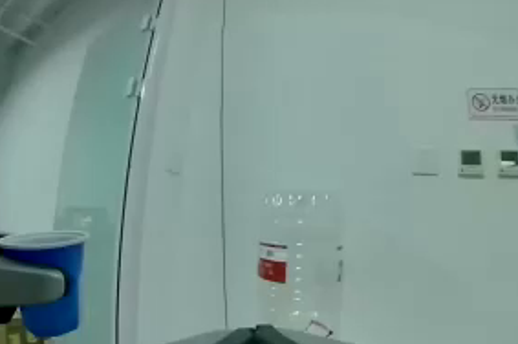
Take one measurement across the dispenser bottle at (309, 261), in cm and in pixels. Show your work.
Actual span ≈ 22.7 cm
Edges: (259, 261), (341, 261)
Span in pixels = 341 - 259 = 82 px
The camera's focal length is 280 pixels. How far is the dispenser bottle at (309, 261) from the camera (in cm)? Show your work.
Distance from the camera = focal length * actual span / span in pixels = 280 * 22.7 / 82 = 77.5 cm
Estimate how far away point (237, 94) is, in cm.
122.3
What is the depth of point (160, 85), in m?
1.144
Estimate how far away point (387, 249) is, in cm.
87.4
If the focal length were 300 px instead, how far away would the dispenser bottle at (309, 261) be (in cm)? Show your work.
Distance from the camera = focal length * actual span / span in pixels = 300 * 22.7 / 82 = 83.0 cm
